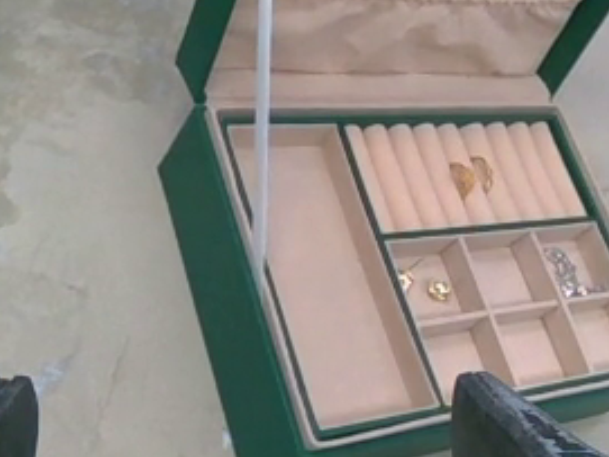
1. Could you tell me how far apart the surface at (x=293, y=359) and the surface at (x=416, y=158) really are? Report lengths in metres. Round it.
0.14 metres.
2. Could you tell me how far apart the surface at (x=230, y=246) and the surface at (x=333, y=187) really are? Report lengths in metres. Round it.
0.07 metres.
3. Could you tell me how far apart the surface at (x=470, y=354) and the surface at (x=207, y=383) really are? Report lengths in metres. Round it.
0.13 metres.
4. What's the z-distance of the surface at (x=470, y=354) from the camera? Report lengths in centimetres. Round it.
47 centimetres.
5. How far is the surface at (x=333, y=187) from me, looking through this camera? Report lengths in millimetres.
477 millimetres.
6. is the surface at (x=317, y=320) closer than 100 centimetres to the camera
Yes.
